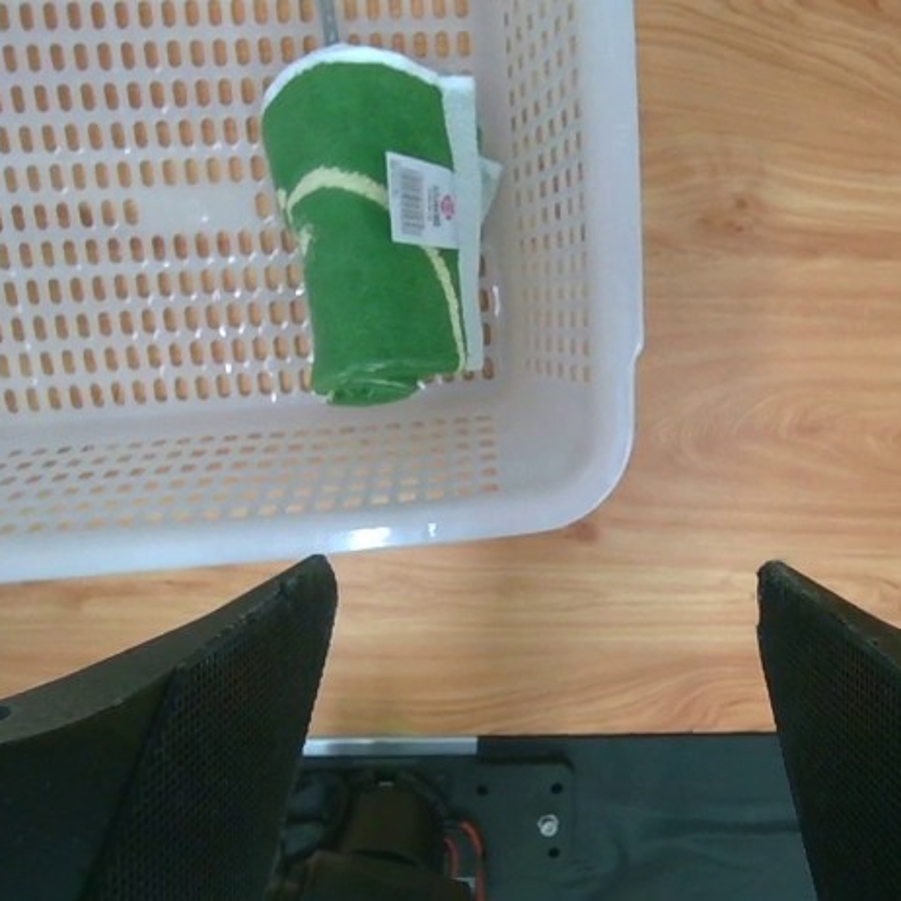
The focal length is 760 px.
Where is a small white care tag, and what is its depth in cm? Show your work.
Location: (423, 185)
Edge pixels: (418, 159), (425, 245)
Span in pixels = √((425 − 418)² + (245 − 159)²) = 86 px
True span ≈ 3.0 cm
Distance from the camera = focal length × true span / span in pixels = 760 × 3.0 / 86 = 26.5 cm
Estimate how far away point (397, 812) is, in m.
0.369
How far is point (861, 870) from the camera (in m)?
0.099
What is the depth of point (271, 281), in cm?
35.0
